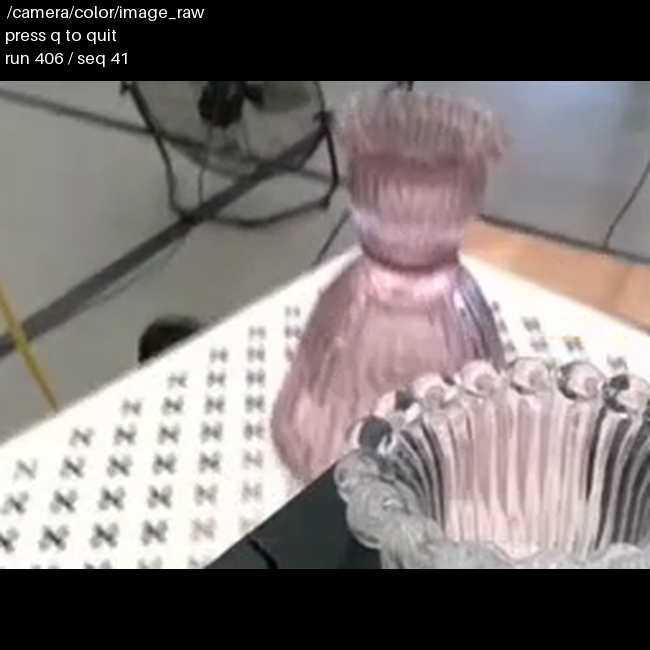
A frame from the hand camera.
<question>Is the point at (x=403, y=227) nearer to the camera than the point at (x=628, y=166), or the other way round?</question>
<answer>The point at (x=403, y=227).</answer>
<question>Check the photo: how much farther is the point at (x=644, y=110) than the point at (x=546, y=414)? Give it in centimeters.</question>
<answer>299.8 cm.</answer>
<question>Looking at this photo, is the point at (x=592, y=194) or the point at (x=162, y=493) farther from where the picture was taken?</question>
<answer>The point at (x=592, y=194).</answer>
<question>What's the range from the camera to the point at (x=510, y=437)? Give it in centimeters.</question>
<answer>10.0 cm.</answer>
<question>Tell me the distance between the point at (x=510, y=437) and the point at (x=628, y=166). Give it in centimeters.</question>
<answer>282.7 cm.</answer>
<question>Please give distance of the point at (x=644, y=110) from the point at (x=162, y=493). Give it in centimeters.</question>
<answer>328.1 cm.</answer>
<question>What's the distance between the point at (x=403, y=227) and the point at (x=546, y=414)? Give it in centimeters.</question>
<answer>9.5 cm.</answer>
